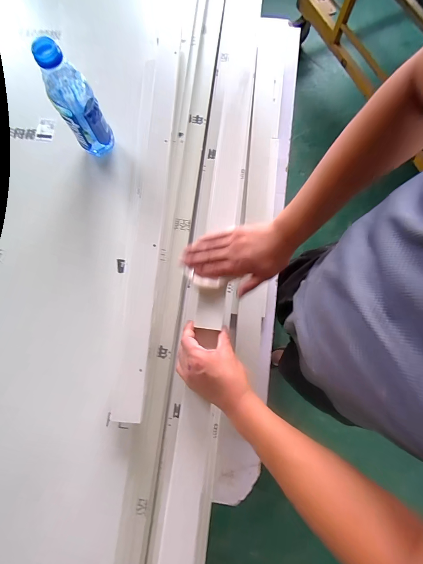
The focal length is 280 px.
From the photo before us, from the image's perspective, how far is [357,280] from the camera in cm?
29.5

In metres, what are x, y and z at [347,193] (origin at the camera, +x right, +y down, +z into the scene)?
(0.193, -0.125, 0.392)

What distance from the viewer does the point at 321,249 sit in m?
0.603

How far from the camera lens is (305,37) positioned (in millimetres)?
1689

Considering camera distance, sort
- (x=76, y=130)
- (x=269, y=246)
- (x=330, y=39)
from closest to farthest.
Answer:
1. (x=269, y=246)
2. (x=76, y=130)
3. (x=330, y=39)

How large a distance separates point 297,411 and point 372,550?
1.025 meters

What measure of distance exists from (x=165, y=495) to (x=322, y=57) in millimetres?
2335

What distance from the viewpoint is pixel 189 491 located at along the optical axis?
53.7 cm

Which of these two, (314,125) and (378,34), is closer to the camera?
(314,125)

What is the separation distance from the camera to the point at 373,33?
1.950 meters

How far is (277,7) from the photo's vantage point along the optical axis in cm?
159.3

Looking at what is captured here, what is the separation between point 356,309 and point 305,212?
18.8 centimetres

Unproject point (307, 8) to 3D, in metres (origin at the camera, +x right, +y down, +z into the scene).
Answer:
(0.556, -1.584, 1.600)

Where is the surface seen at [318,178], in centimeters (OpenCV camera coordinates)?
(15.3, -14.8, 39.7)

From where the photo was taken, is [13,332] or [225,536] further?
[225,536]

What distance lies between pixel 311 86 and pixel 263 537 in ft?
8.042

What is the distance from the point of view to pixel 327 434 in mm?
1139

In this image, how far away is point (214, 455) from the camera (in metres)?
0.548

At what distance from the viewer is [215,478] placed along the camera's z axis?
0.549 m

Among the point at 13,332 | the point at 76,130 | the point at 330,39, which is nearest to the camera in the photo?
the point at 76,130

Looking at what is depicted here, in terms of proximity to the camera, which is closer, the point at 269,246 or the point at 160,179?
the point at 269,246

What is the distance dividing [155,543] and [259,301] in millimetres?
487

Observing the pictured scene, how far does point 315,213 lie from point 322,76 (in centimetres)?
186.3
